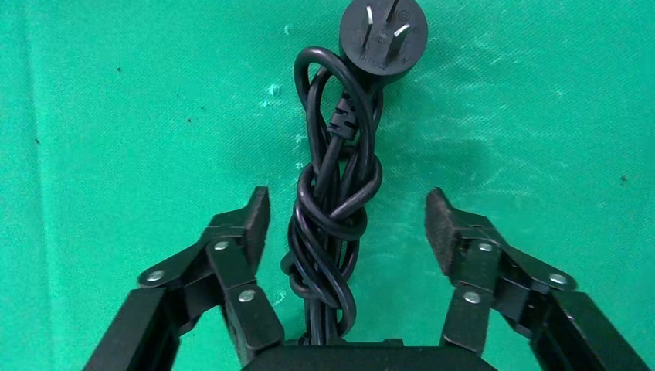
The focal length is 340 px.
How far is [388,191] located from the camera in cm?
18.7

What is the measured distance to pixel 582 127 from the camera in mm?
169

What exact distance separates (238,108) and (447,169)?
0.388 ft

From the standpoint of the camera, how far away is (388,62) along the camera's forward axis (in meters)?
0.133

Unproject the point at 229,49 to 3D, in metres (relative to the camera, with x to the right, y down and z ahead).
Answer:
(-0.052, -0.074, 0.177)

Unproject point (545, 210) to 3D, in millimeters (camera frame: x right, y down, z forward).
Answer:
(117, 11, 180)

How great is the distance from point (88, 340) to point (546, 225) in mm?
305

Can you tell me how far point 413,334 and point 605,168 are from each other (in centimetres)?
13.9

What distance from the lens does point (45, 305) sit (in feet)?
0.759

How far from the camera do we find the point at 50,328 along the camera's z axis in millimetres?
236

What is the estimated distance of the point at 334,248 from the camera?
156mm

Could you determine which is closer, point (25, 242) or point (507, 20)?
point (507, 20)

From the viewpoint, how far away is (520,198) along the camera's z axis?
180 millimetres

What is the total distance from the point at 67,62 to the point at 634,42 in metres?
0.294

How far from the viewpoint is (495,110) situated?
171 mm

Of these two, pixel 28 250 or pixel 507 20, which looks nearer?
pixel 507 20
